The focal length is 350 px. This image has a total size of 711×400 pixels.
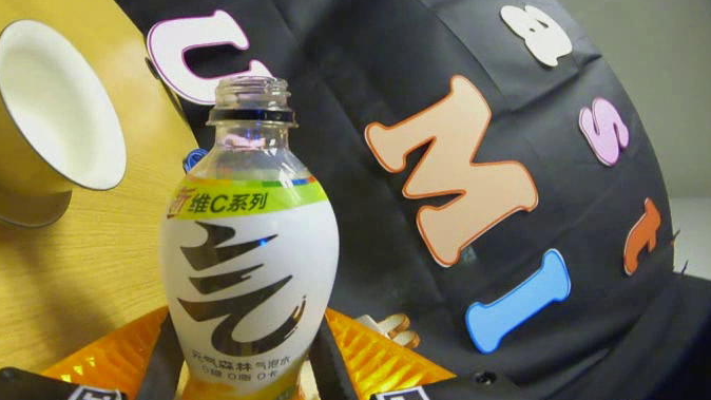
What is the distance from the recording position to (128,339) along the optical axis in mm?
95

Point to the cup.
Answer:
(39, 110)

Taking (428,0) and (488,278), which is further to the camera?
(428,0)

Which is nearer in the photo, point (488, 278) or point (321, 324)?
point (321, 324)

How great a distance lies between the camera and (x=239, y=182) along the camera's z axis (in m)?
0.10

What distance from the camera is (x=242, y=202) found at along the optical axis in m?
0.10

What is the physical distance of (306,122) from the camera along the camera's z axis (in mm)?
772

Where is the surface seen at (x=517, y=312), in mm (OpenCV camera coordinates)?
(421, 315, 728)

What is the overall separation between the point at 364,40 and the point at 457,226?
1.884 ft

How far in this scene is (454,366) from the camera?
700 millimetres

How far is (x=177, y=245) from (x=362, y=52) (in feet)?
2.76

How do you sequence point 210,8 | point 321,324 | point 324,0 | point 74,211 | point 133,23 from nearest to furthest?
point 321,324 < point 74,211 < point 133,23 < point 210,8 < point 324,0

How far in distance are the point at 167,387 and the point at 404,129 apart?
2.354 feet

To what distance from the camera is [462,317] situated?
0.73 meters

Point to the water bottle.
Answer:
(248,270)

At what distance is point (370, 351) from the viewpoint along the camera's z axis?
0.12 metres

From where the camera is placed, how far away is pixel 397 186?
74.2cm

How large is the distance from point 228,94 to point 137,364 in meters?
0.11

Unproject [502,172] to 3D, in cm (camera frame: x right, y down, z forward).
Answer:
(35.9, -6.1, 75.6)
